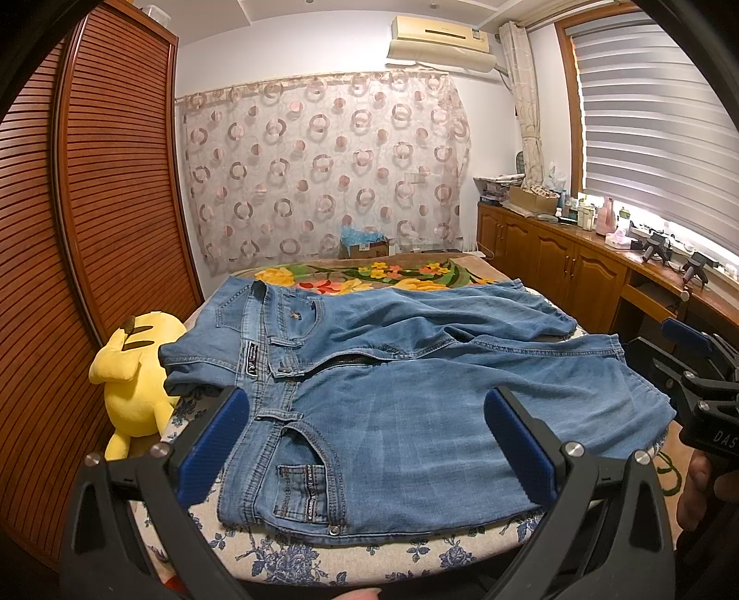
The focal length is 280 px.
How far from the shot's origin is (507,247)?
6.420ft

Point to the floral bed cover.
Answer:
(370, 554)

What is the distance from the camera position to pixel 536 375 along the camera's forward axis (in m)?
0.326

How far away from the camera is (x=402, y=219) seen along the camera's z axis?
87.54 inches

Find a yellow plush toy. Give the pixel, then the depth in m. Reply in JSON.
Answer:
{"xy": [134, 379], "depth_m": 0.448}

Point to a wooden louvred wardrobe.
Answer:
(92,208)

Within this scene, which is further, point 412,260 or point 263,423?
point 412,260

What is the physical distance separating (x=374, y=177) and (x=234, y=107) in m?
1.276

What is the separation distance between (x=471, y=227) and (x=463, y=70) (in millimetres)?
1459

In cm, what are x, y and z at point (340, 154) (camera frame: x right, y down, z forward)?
(-19.8, -116.1, 194.1)

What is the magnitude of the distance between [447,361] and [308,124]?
2106 millimetres

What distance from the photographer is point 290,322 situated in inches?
17.83

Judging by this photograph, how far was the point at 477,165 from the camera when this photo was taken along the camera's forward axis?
2106 mm

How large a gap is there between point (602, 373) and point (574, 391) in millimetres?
86

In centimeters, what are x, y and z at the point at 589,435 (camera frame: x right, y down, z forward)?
(25.6, 14.8, 22.6)

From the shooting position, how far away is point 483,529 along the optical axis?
0.175 meters

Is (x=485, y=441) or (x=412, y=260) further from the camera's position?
(x=412, y=260)

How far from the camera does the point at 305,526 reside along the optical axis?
0.603 ft

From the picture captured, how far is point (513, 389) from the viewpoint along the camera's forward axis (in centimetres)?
31.1
